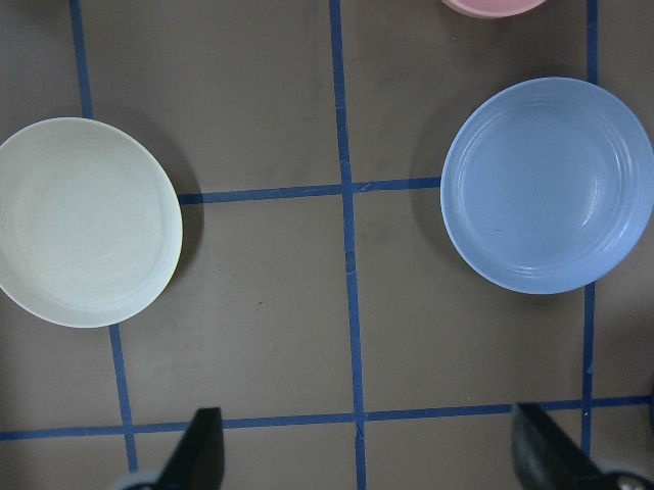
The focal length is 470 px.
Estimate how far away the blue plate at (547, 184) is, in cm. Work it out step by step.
Physical size ≈ 20.4 cm
Opposite edges: (547, 78), (547, 294)
Apparent size = 294 − 78 = 216 px
Depth = focal length × physical size / apparent size = 470 × 20.4 / 216 = 44.4 cm
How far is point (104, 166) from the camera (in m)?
0.459
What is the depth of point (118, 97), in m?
0.456
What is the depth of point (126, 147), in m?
0.446
